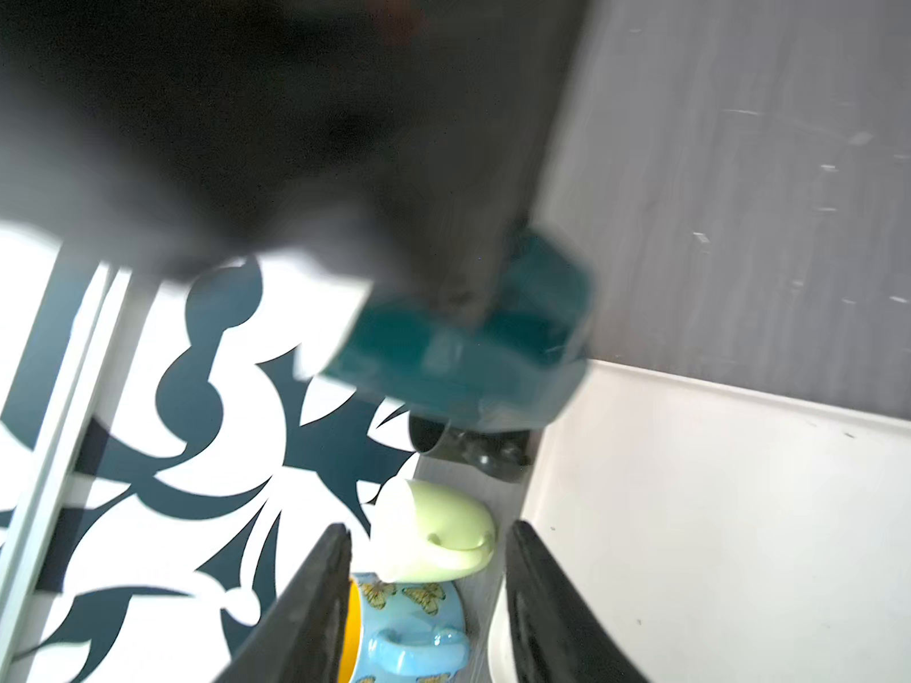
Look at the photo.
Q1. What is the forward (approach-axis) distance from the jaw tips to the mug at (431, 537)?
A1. 0.155 meters

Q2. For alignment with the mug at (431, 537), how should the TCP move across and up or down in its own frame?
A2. right: 0.008 meters and down: 0.210 meters

